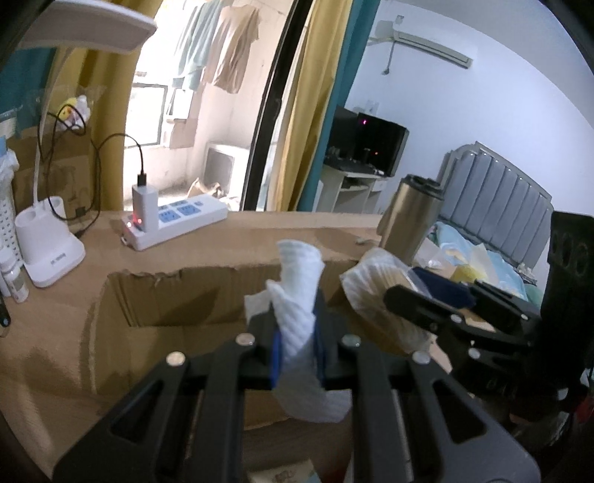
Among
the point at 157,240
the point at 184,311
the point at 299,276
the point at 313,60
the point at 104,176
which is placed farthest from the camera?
the point at 313,60

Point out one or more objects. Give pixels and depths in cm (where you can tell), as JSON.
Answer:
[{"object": "white power strip", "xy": [175, 219], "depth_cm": 31.2}, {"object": "crumpled white paper towel", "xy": [297, 297], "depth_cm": 10.0}, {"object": "cardboard box", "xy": [156, 297], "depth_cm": 16.3}, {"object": "plugged-in white charger", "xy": [145, 203], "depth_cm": 24.6}, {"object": "white desk lamp", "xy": [48, 238]}]

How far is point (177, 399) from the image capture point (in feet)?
0.158

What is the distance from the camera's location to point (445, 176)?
1.669 meters

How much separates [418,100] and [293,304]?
226.2cm

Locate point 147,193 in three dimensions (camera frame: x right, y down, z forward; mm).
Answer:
(-191, -61, 245)

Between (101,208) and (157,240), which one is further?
(101,208)

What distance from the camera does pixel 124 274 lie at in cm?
14.2

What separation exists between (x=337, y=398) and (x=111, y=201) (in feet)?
1.657

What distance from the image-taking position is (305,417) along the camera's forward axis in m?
0.087

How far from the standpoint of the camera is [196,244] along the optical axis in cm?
32.1

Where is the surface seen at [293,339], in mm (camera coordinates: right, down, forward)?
(-1, 41, 87)

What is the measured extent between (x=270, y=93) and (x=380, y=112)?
4.166 feet

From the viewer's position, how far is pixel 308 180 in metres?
1.125

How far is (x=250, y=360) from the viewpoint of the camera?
7.3 cm

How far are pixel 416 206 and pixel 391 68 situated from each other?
82.85 inches

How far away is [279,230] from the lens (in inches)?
16.62
